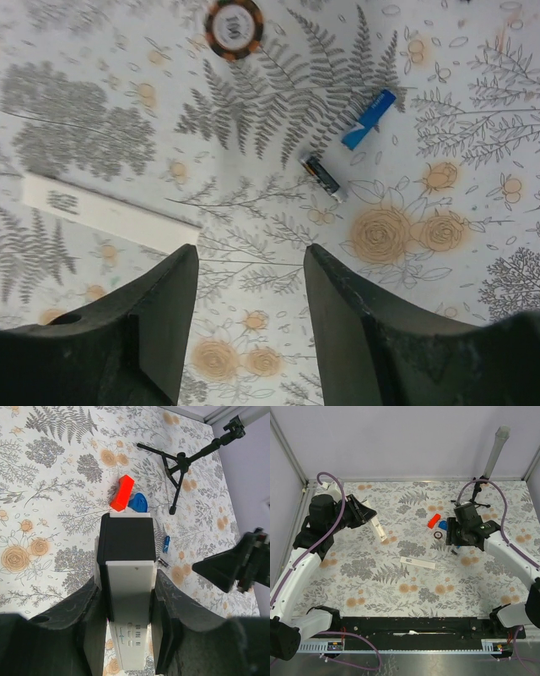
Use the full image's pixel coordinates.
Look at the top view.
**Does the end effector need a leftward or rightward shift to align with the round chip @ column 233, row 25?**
left

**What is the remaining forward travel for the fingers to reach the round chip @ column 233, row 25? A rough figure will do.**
approx. 16 cm

